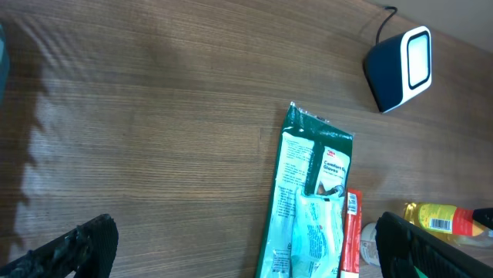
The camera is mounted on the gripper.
- If the yellow bottle near <445, 220> were slid straight toward the teal foil pouch near <316, 145>, would it move right or left across the image?
a: right
b: left
- b
- A gripper sweeps horizontally across the image from the left edge to the right edge. Which does it pass first, the yellow bottle near <445, 220> or the teal foil pouch near <316, 145>?
a: the yellow bottle
b: the teal foil pouch
- b
